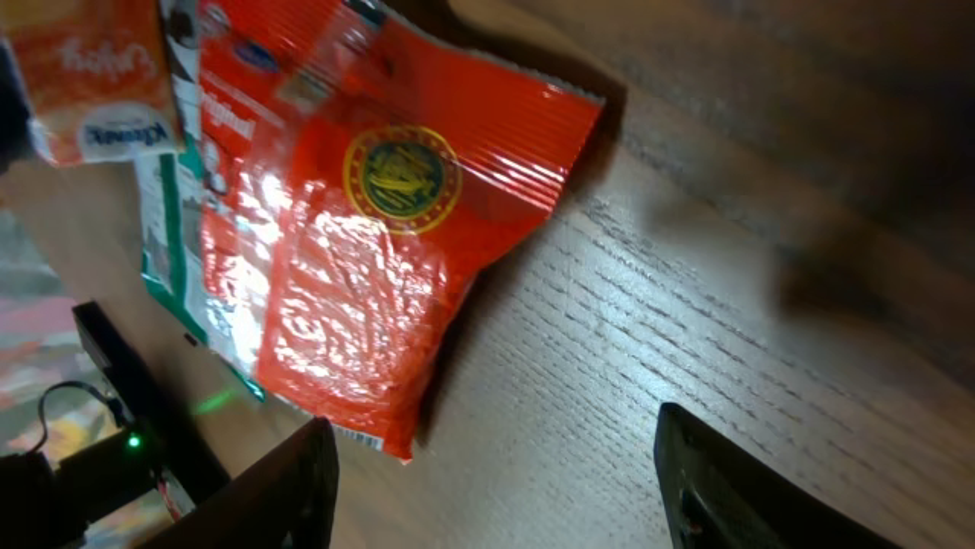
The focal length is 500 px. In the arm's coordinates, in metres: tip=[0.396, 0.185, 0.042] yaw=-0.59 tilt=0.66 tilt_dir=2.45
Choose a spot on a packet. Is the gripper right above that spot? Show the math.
Packet: at (83, 43)
Going straight down, the gripper lands at: (605, 345)
Offset right in the picture ≈ -0.202 m
Offset up in the picture ≈ 0.080 m
Picture right, in the arm's axes = (cos(yaw), sin(yaw)) = (cos(-0.59), sin(-0.59)) = (0.831, -0.556)
Picture up, in the arm's axes = (-sin(yaw), cos(yaw)) = (0.556, 0.831)
Move = offset right * picture right + offset up * picture up = -0.202 * (0.831, -0.556) + 0.080 * (0.556, 0.831) = (-0.123, 0.179) m
Goal = tip + move = (0.396, 0.185) + (-0.123, 0.179) = (0.273, 0.364) m
Distance to move = sqrt((-0.123)^2 + 0.179^2) = 0.217 m
Lined up (within 0.02 m)? 0.217 >= 0.02, so no
